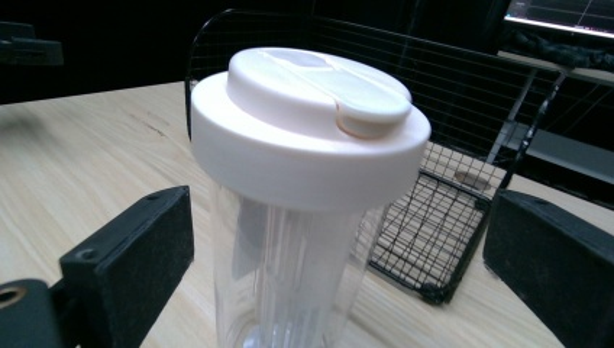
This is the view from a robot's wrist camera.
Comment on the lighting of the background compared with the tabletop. dark background, brighter tabletop
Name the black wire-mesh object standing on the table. a wire basket
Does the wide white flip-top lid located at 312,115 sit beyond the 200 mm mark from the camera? no
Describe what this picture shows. A clear bottle with a white lid stands on a light wood table between two dark gripper fingers, with a black wire basket behind it.
